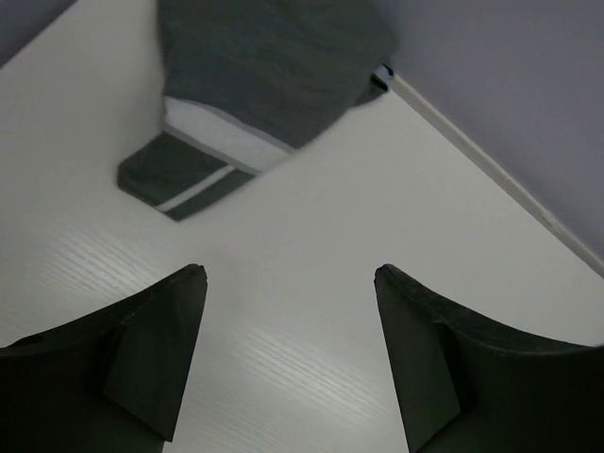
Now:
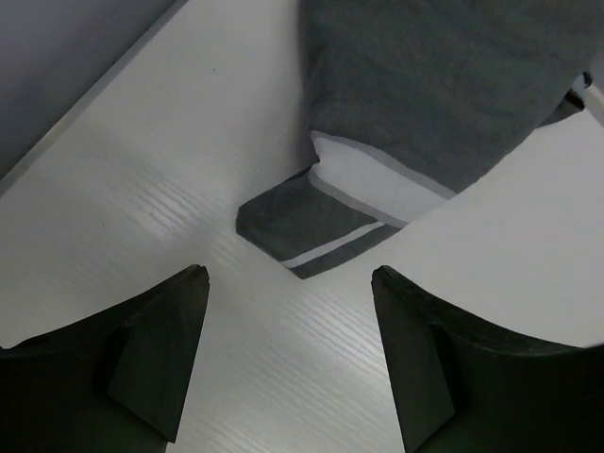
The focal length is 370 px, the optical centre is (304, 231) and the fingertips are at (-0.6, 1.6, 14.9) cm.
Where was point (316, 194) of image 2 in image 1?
[170, 139]
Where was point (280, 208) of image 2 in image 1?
[147, 157]
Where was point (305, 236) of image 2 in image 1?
[172, 181]
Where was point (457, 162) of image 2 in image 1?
[290, 124]
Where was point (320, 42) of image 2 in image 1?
[171, 40]
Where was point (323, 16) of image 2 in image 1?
[172, 22]
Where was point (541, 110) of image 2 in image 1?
[352, 89]
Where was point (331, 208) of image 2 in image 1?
[185, 152]
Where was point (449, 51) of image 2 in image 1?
[273, 47]
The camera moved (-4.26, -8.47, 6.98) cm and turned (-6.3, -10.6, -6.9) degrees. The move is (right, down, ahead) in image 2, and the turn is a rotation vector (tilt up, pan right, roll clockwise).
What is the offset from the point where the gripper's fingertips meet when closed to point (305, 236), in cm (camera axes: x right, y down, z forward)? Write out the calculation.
Match in image 1: (172, 181)
Lens distortion: small
With the camera's turn undone = (172, 181) rotated by (6.3, 10.6, 6.9) degrees = (252, 131)
Shift in y = 131 − 236 = -105 px
Pixels from centre = 131 − 231 = -100 px
Depth = (focal length × move down − pixels from centre × move ahead) ÷ shift = (370 × (-8.47) − (-100) × 6.98) ÷ (-105) = (-3133.9 − (-698)) ÷ (-105) = -2435.9 ÷ (-105) = 23.2 cm
Right of the camera = (x − centre x) × depth ÷ focal length = (305 − 304) × 23.2 ÷ 370 = 0.1 cm
Down from the camera = (y − centre y) × depth ÷ focal length = (236 − 231) × 23.2 ÷ 370 = 0.3 cm
From the fingertips = (right, down, depth) − fingertips = (0.1, 0.3, 23.2) − (-0.6, 1.6, 14.9) = (0.7, -1.3, 8.3) cm
Between the fingers? no
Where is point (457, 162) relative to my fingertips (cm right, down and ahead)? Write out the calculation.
Match in image 1: (290, 124)
Lens distortion: small
With the camera's turn undone = (290, 124) rotated by (6.3, 10.6, 6.9) degrees = (376, 80)
Shift in y = 80 − 162 = -82 px
Pixels from centre = 80 − 231 = -151 px
Depth = (focal length × move down − pixels from centre × move ahead) ÷ shift = (370 × (-8.47) − (-151) × 6.98) ÷ (-82) = (-3133.9 − (-1053.98)) ÷ (-82) = -2079.92 ÷ (-82) = 25.4 cm
Right of the camera = (x − centre x) × depth ÷ focal length = (457 − 304) × 25.4 ÷ 370 = 10.5 cm
Down from the camera = (y − centre y) × depth ÷ focal length = (162 − 231) × 25.4 ÷ 370 = -4.7 cm
From the fingertips = (right, down, depth) − fingertips = (10.5, -4.7, 25.4) − (-0.6, 1.6, 14.9) = (11.1, -6.3, 10.5) cm
Between the fingers? no
